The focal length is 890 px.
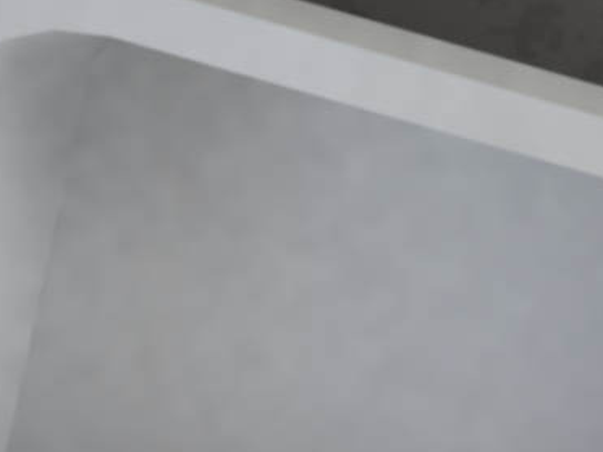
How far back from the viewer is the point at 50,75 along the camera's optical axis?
0.474 feet

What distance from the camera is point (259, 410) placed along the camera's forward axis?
18.1cm

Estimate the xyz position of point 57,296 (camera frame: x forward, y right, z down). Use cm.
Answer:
(17.9, -4.7, 1.4)

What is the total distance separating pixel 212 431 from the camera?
0.18m

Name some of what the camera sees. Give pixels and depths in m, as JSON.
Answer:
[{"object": "bin", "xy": [325, 291], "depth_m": 0.172}]

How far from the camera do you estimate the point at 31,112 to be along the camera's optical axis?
0.14 metres

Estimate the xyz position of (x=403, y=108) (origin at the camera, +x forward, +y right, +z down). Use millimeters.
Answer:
(102, 12, -13)

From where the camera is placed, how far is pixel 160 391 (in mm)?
182

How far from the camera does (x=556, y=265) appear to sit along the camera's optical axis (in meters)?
0.17

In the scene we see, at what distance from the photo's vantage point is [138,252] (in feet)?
0.57

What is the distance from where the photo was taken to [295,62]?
0.10 m
